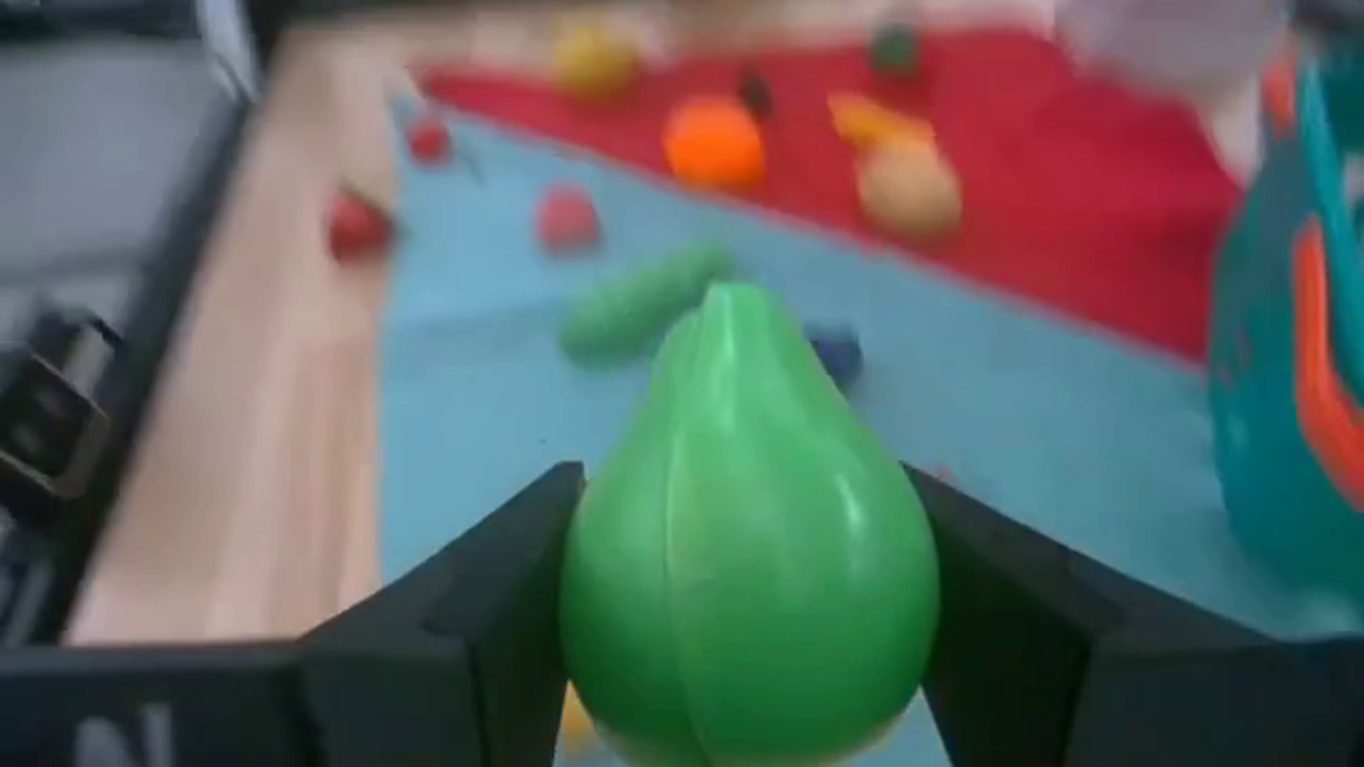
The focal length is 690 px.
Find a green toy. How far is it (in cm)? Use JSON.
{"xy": [751, 595], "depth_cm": 6.8}
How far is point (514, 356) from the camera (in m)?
0.309
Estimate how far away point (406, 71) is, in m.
0.488
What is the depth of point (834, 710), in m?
0.069
